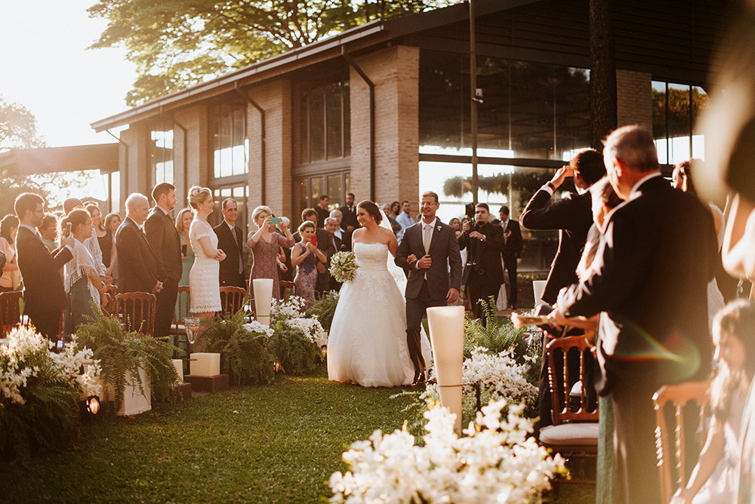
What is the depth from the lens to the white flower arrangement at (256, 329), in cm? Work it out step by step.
Edges: (244, 324), (273, 332)
True span across the line of sight ≈ 36.7 cm
Span in pixels = √((273 - 244)² + (332 - 324)²) = 30 px
Focal length ≈ 730 px
Distance from the camera = focal length · true span / span in pixels = 730 · 36.7 / 30 = 893.0 cm
